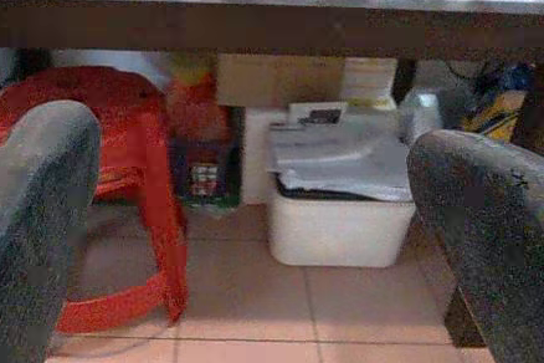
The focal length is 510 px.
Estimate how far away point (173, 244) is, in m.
0.946
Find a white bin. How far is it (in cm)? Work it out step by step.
Position in the image: (298, 243)
Edges: (270, 225), (403, 239)
Apparent size = √((403 - 270)² + (239 - 225)²) = 134 px
True size ≈ 30.2 cm
Depth = focal length × true size / apparent size = 510 × 30.2 / 134 = 114.9 cm
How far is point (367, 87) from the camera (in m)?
1.246
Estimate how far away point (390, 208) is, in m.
1.070
